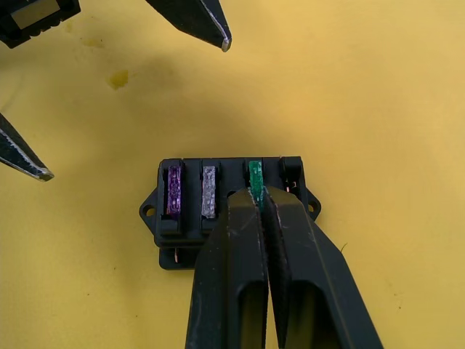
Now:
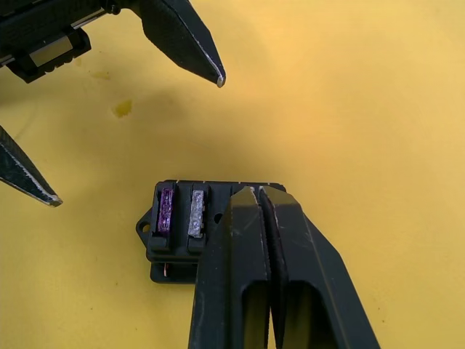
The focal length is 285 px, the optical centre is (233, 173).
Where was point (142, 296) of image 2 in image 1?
[142, 280]
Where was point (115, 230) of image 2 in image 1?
[113, 211]
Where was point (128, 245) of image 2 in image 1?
[127, 226]
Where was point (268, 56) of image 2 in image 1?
[276, 23]
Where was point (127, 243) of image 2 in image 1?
[126, 225]
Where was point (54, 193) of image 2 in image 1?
[43, 166]
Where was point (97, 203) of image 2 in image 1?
[92, 181]
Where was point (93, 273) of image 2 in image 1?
[89, 256]
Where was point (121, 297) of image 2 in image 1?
[120, 282]
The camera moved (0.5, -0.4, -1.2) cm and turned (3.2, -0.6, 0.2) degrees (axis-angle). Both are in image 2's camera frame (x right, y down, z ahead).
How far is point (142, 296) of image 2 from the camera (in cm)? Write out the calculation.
Match in image 1: (142, 280)
Lens distortion: small
With the camera's turn undone = (142, 280) rotated by (-3.2, 0.6, -0.2) degrees = (144, 298)
Parallax in x = 144 - 142 = 2 px, too small to triangulate
Estimated depth ~ 13.0 cm
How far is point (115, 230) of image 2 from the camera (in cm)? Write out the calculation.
Match in image 1: (113, 211)
Lens distortion: small
With the camera's turn undone = (113, 211) rotated by (-3.2, 0.6, -0.2) degrees = (116, 228)
Parallax in y = 228 - 230 = -2 px, too small to triangulate
Estimated depth ~ 14.1 cm
